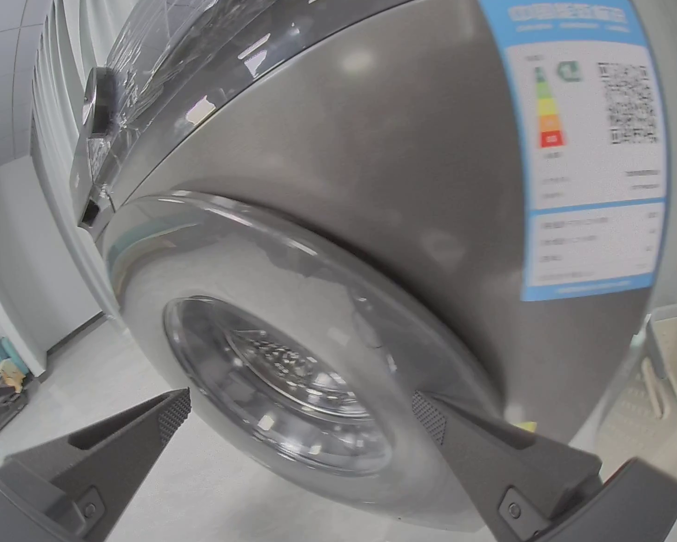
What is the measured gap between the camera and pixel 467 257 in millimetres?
84

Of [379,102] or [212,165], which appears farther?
[212,165]

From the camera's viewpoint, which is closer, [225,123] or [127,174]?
[225,123]

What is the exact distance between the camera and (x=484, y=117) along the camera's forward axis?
0.198 ft

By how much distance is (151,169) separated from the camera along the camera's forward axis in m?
0.113

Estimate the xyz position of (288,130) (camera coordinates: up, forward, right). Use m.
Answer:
(0.053, 0.081, -0.017)

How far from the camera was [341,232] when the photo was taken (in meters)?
0.096

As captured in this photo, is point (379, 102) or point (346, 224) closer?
point (379, 102)

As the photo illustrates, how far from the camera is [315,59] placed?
0.213 ft

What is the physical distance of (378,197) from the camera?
0.084m

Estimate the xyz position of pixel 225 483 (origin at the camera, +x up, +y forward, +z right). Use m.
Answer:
(-0.633, 0.514, -0.304)

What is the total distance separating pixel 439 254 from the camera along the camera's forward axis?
87 mm

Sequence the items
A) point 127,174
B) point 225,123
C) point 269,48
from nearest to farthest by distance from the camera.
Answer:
point 269,48, point 225,123, point 127,174

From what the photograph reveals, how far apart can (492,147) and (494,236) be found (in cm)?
2.9

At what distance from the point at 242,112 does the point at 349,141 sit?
0.153 ft

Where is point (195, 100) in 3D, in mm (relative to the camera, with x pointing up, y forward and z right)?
(77, 81, -60)

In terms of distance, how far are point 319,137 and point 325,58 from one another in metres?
0.027

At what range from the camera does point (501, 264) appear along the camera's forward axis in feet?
0.261

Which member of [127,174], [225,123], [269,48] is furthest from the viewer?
[127,174]

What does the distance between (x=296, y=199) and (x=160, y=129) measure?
0.085m

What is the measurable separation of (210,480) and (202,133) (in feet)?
2.905

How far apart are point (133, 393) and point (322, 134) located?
1.469 m

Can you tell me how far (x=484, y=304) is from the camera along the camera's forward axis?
0.090m
